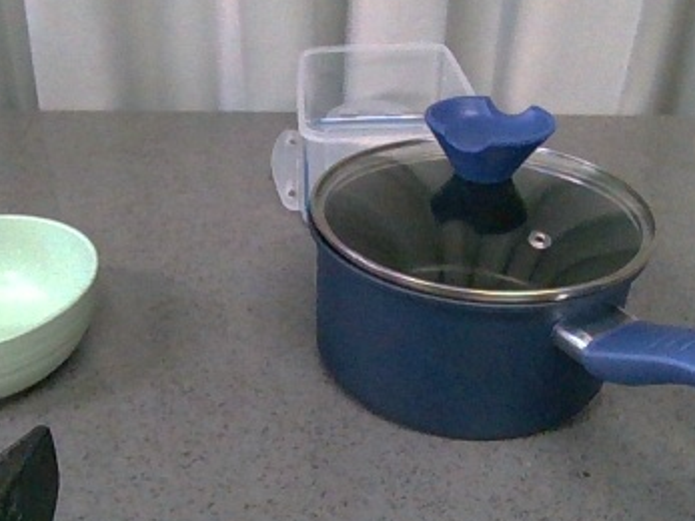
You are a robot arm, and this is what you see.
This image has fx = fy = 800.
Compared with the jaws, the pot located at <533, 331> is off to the right.
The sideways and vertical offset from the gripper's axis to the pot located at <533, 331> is 88 millimetres to the right and 121 millimetres down.
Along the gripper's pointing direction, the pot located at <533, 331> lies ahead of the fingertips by 203 millimetres.
